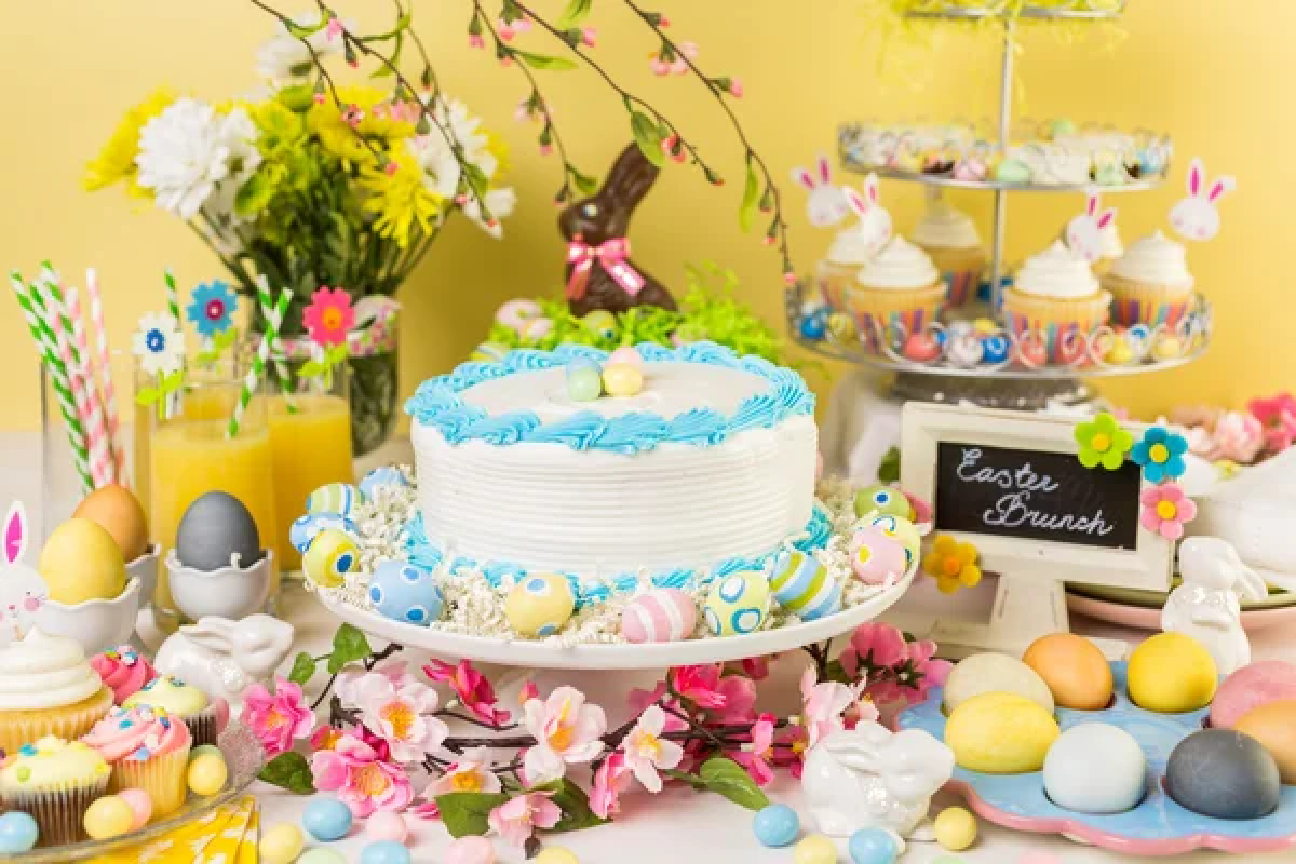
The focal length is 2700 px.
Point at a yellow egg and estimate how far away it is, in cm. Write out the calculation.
Position in the image: (1001, 733)
Edges: (947, 733), (1059, 733)
Span in pixels = 1059 - 947 = 112 px
Physical span ≈ 5.7 cm
Depth = focal length * physical span / span in pixels = 2700 * 5.7 / 112 = 137.4 cm
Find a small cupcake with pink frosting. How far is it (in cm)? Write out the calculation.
Position in the image: (145, 754)
Edges: (109, 713), (184, 798)
Span in pixels = sqrt((184 - 109)^2 + (798 - 713)^2) = 113 px
Physical span ≈ 5.5 cm
Depth = focal length * physical span / span in pixels = 2700 * 5.5 / 113 = 131.4 cm
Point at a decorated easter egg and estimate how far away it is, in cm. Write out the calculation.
Position in the image: (1223, 776)
Edges: (1167, 763), (1281, 789)
Span in pixels = sqrt((1281 - 1167)^2 + (789 - 763)^2) = 117 px
Physical span ≈ 5.7 cm
Depth = focal length * physical span / span in pixels = 2700 * 5.7 / 117 = 131.5 cm
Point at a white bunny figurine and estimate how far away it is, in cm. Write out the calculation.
Position in the image: (875, 780)
Edges: (802, 787), (953, 772)
Span in pixels = sqrt((953 - 802)^2 + (787 - 772)^2) = 152 px
Physical span ≈ 7.5 cm
Depth = focal length * physical span / span in pixels = 2700 * 7.5 / 152 = 133.2 cm
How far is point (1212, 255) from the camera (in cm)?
208.5
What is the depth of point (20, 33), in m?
2.070
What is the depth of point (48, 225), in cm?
212.3
